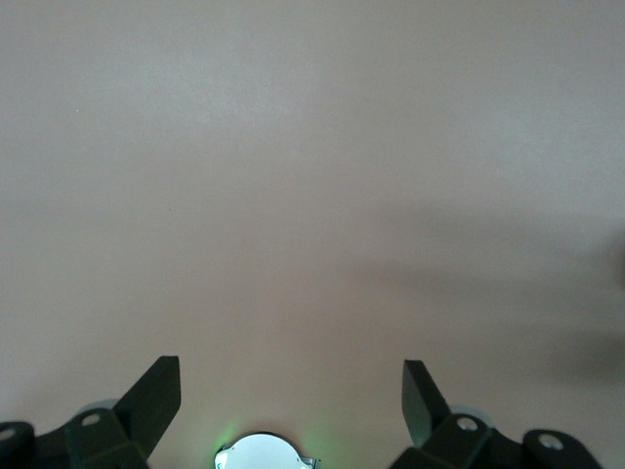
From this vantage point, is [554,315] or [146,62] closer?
[146,62]

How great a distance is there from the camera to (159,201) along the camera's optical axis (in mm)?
622

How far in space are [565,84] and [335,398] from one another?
2.082ft

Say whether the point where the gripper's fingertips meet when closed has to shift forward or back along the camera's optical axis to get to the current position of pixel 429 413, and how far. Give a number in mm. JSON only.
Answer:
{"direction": "back", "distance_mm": 50}

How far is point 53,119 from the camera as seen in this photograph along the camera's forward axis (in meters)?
0.600

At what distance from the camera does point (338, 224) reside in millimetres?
619

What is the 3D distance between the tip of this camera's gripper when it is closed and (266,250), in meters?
0.476

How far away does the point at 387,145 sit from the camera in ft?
1.935

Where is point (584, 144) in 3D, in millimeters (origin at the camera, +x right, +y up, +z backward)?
(415, 146, -579)

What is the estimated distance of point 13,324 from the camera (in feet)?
2.233

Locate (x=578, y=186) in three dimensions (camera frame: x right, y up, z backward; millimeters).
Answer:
(416, 83, -593)

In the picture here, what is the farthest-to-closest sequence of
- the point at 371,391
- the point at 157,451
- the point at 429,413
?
the point at 157,451
the point at 371,391
the point at 429,413

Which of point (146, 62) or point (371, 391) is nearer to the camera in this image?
point (146, 62)

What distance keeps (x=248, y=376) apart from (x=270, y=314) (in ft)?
0.427

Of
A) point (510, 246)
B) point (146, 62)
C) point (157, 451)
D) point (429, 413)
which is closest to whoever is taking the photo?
point (429, 413)

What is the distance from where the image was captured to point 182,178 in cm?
61.3

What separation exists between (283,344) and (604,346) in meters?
0.554

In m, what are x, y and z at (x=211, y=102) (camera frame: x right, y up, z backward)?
(-0.162, 0.212, -0.586)

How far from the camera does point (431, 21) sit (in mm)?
550

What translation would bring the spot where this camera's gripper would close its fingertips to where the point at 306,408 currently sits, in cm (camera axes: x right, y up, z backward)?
(-0.7, -25.2, -53.2)

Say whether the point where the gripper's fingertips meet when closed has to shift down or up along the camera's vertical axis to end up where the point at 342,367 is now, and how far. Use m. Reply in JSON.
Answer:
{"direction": "down", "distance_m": 0.168}

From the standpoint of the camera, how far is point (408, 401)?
0.143 metres

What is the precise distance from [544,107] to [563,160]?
8.8 centimetres

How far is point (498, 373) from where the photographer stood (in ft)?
2.182

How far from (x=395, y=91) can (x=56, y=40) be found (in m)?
0.523

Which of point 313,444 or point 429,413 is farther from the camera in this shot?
point 313,444

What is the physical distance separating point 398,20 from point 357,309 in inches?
17.92
